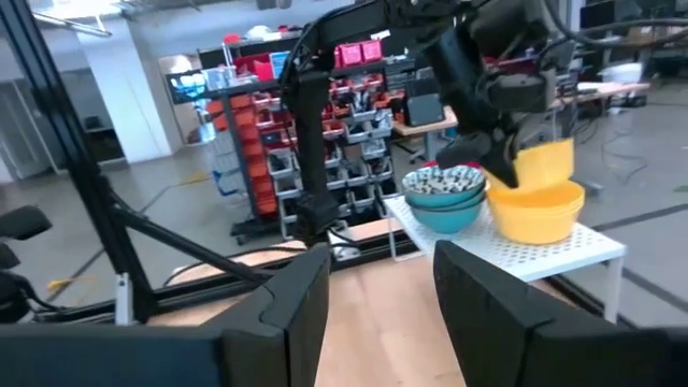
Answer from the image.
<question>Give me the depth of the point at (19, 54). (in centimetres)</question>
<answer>around 50.9 centimetres</answer>
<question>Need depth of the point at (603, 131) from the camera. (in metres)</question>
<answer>around 3.982 metres</answer>
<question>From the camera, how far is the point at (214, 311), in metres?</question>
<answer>around 0.675 metres</answer>
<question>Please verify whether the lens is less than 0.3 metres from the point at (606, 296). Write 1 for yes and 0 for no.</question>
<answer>0</answer>
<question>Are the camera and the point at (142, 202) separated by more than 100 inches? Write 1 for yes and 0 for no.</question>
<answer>1</answer>
